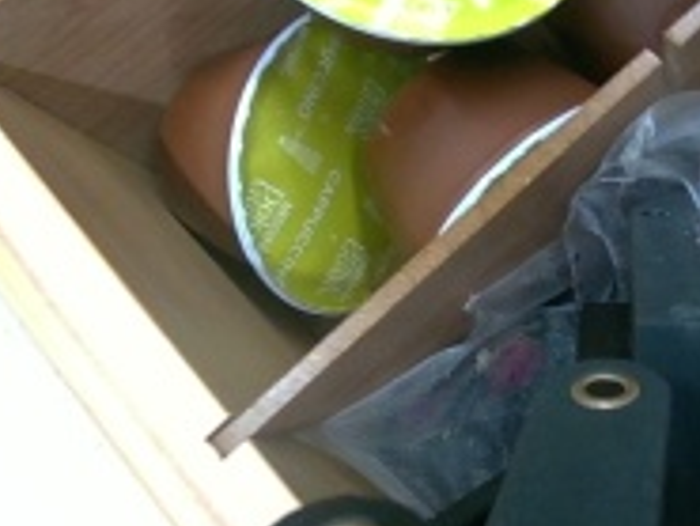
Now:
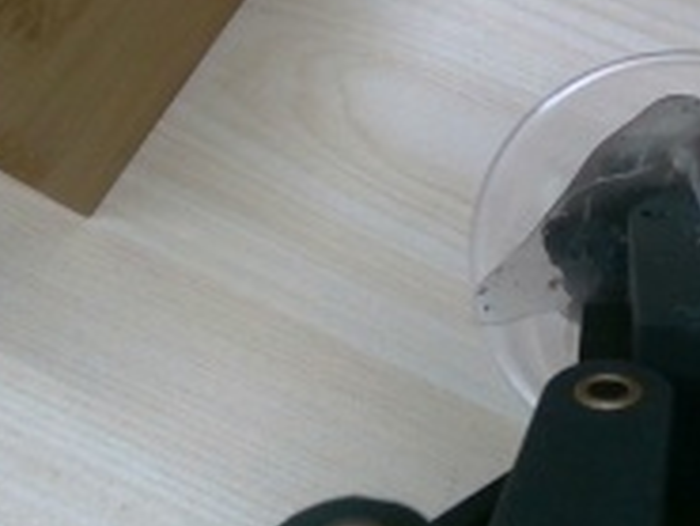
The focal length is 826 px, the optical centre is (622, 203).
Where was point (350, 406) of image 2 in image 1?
out of view
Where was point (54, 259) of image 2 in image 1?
out of view
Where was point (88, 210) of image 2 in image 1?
out of view
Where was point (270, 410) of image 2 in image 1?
out of view
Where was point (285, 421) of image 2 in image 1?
out of view
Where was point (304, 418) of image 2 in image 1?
out of view
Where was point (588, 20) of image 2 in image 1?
out of view
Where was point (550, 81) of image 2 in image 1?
out of view
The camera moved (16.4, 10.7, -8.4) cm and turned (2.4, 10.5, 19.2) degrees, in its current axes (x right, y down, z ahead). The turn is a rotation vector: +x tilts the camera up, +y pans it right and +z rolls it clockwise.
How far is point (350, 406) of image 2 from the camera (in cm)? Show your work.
Same point in image 1: out of view, so can't triangulate
Depth by eye ≈ 21.2 cm
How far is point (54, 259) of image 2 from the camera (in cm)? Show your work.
Same point in image 1: out of view, so can't triangulate
Depth by eye ≈ 22.1 cm
